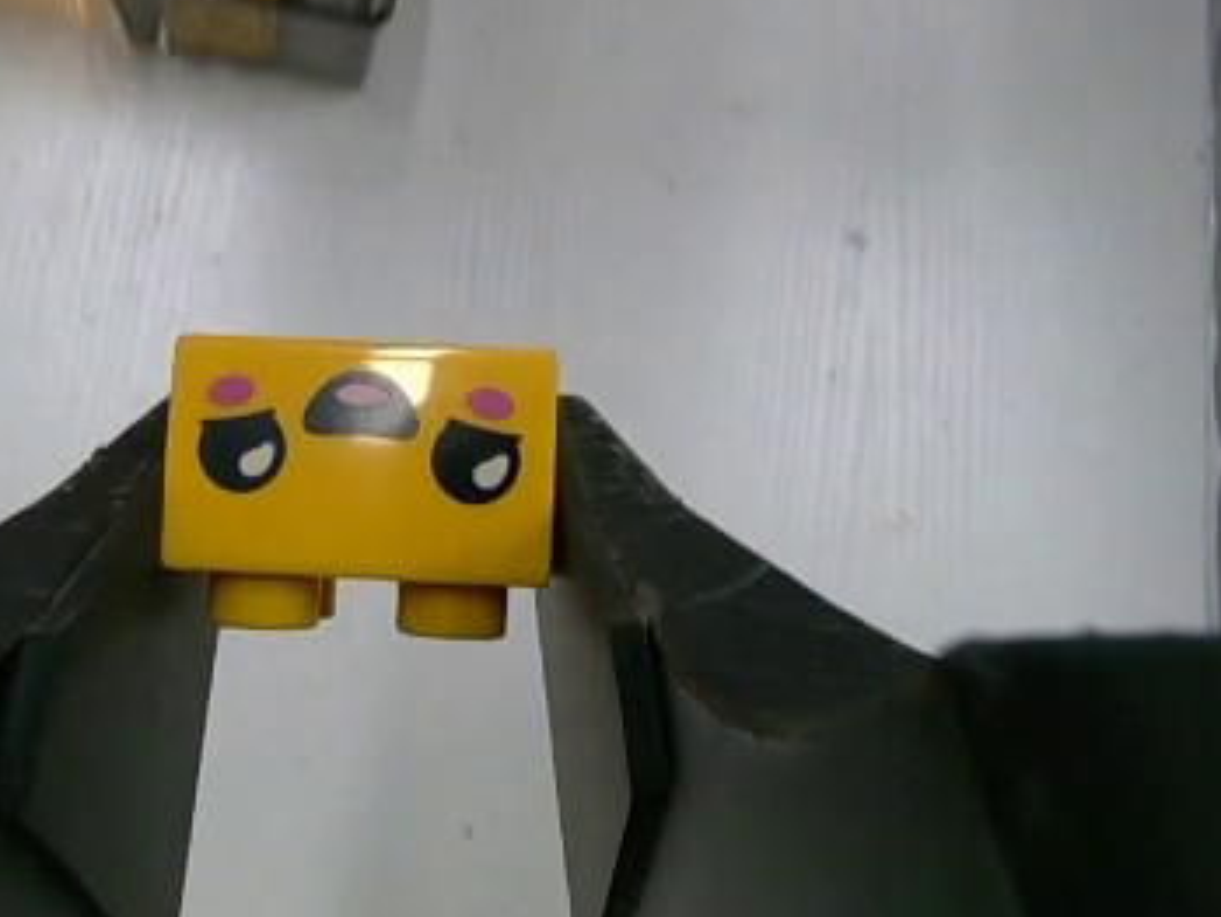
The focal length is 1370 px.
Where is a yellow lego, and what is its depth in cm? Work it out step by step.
Pixel: (327, 460)
Edge pixels: (167, 481), (552, 495)
Apparent size = sqrt((552 - 167)**2 + (495 - 481)**2) = 385 px
Actual size ~ 3.2 cm
Distance = focal length * actual size / apparent size = 1370 * 3.2 / 385 = 11.4 cm
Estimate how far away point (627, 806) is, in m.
0.075
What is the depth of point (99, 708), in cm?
9.2
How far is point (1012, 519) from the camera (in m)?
0.408
